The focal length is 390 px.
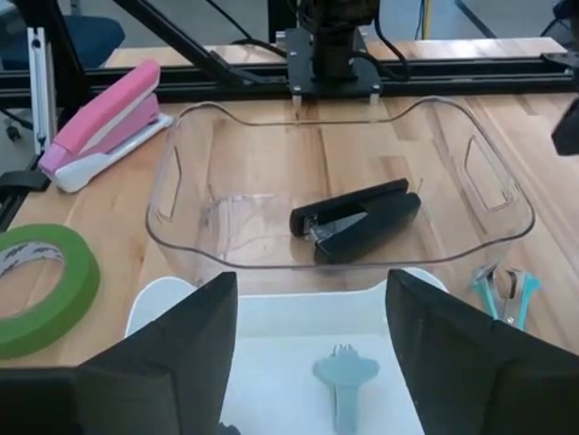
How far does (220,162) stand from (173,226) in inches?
4.17

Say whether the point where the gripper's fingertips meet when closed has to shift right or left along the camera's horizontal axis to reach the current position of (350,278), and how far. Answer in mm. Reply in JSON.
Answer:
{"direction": "right", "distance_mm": 36}

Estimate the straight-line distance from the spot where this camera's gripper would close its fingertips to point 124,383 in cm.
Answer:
7.2

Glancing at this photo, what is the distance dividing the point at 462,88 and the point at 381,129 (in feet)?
0.495

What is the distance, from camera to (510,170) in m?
0.429

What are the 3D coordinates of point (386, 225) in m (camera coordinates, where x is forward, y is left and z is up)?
(0.353, -0.087, -0.007)

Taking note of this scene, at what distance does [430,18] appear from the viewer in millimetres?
1077

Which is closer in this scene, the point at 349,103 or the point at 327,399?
the point at 327,399

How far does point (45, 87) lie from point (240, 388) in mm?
429

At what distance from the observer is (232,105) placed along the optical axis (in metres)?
0.533

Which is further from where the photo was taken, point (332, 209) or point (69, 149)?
point (69, 149)

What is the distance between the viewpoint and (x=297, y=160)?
456 millimetres

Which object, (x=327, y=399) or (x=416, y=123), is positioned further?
(x=416, y=123)

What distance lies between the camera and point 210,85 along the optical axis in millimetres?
536

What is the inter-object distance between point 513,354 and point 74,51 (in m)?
0.588

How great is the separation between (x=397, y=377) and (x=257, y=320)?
0.108m

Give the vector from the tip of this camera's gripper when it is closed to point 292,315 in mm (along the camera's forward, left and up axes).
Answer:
(169, 5, -51)

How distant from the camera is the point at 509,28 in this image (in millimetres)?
2831

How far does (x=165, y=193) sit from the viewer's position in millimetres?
415

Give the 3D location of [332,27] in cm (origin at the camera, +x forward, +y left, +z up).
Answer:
(48.4, -5.3, 23.6)

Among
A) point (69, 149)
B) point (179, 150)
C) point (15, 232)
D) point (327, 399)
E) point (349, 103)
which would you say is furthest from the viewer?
point (349, 103)

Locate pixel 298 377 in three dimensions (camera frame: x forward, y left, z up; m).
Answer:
(0.280, -0.006, -0.115)

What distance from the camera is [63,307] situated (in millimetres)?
293

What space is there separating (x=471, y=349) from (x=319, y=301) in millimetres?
205

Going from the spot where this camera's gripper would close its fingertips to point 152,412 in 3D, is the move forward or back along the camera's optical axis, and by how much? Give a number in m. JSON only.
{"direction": "back", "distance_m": 0.060}

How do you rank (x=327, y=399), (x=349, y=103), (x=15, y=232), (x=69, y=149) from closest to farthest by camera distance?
(x=327, y=399) < (x=15, y=232) < (x=69, y=149) < (x=349, y=103)

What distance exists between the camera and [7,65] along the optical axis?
4.996 feet
